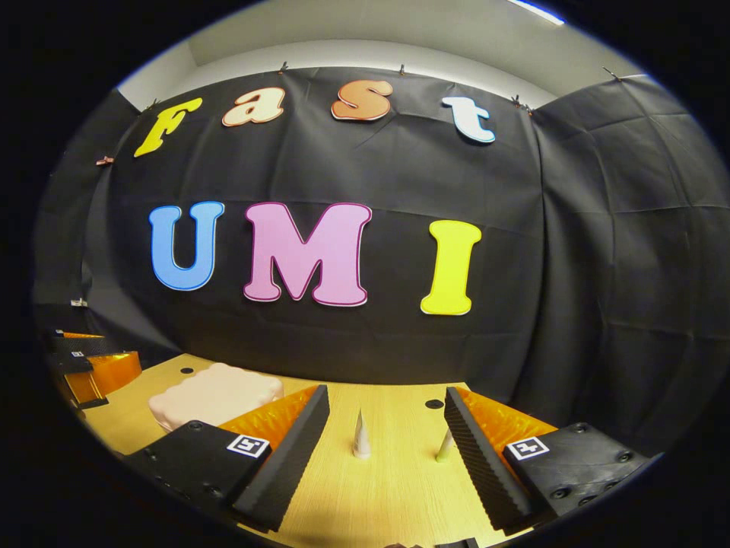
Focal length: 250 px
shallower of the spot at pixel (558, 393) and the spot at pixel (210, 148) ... The spot at pixel (558, 393)
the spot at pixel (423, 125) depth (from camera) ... 0.665 metres
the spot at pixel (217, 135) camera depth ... 0.596 metres
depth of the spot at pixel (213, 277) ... 0.631 metres
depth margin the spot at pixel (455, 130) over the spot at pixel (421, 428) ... 0.189 metres
